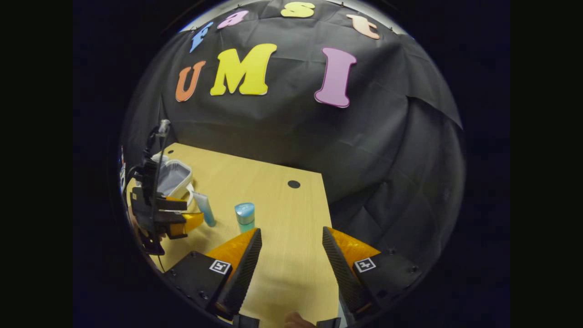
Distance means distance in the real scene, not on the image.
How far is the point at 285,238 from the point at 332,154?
510mm

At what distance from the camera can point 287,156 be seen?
75.3 cm

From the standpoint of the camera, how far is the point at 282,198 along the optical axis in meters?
0.578

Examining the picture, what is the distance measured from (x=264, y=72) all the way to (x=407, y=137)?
77.3 cm

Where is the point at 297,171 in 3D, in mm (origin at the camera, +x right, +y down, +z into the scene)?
(46, -35, 771)

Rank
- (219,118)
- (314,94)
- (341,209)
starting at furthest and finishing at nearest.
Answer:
1. (341,209)
2. (219,118)
3. (314,94)

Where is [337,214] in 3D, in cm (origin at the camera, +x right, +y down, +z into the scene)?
(34.7, 29.4, 99.8)

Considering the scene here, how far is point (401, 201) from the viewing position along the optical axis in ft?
2.060

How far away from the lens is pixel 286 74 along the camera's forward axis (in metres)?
0.495

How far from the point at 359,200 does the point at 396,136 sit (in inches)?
20.12

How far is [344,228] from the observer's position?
1079mm

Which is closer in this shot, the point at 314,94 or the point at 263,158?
the point at 314,94

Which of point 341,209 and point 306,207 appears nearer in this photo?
point 306,207

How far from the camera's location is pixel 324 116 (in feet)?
1.974

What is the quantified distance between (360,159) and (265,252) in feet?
2.162

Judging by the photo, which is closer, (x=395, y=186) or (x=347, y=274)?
(x=347, y=274)

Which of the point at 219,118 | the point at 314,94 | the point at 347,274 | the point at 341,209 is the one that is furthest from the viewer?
the point at 341,209

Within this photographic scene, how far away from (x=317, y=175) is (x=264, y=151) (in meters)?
0.306

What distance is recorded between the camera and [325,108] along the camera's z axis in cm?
57.7

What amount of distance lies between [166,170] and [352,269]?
28.23 inches

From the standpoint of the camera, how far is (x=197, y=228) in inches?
14.72

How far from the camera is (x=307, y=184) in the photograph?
0.692m

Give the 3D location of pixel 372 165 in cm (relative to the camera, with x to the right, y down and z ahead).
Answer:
(46.4, -7.7, 73.2)
